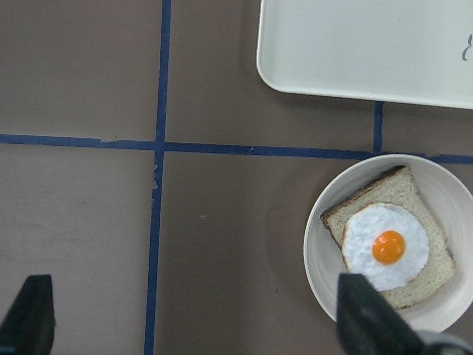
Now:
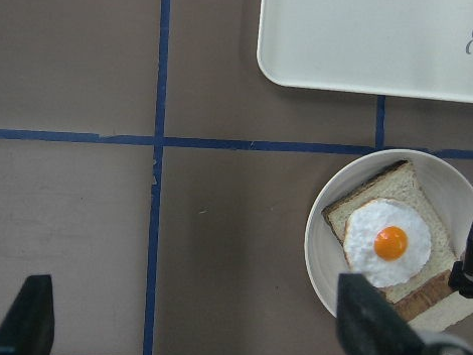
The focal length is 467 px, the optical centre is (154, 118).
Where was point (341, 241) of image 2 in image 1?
[340, 245]
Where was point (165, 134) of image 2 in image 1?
[166, 139]
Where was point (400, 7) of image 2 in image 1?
[397, 14]
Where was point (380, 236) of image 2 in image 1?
[378, 240]
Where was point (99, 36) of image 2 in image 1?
[101, 43]
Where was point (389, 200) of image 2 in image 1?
[387, 204]
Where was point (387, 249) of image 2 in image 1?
[385, 253]
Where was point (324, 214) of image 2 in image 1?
[323, 218]
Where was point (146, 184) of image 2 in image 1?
[147, 188]
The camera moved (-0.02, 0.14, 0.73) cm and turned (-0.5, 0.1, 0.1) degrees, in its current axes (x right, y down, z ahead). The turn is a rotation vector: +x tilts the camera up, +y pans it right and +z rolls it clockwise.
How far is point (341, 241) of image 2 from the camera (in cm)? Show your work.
Same point in image 1: (340, 245)
Lens distortion: small
Corrected for the turn = (340, 245) rotated by (0.5, -0.1, -0.1) degrees = (339, 240)
Parallax in x = 339 - 341 = -2 px, too small to triangulate
Estimated depth ≈ 48.6 cm
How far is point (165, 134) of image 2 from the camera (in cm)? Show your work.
Same point in image 1: (166, 139)
Lens distortion: small
Corrected for the turn = (166, 139) rotated by (0.5, -0.1, -0.1) degrees = (165, 135)
Parallax in y = 135 - 134 = 1 px, too small to triangulate
Estimated depth ≈ 49.9 cm
